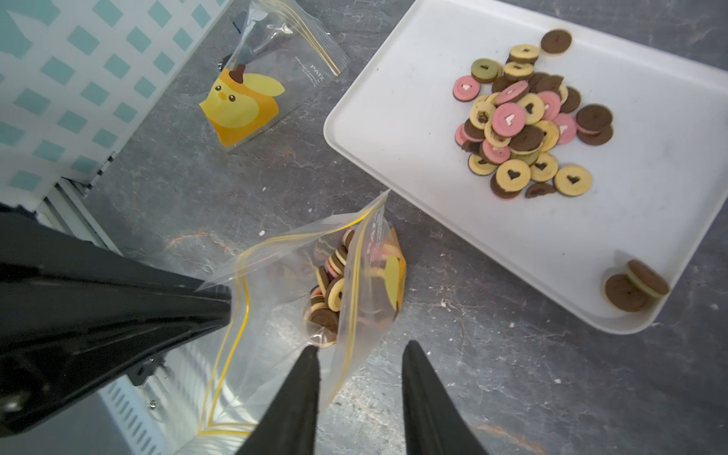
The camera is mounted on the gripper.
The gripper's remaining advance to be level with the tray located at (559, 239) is 16.1 cm.
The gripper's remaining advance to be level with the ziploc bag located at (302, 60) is 38.7 cm.
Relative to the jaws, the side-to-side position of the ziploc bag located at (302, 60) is 8.9 cm left.
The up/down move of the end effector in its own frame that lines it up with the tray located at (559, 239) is 4.3 cm down.
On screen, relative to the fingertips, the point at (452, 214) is higher.
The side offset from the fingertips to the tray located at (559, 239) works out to 20.2 cm right.
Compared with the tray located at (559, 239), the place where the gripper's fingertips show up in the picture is lower.
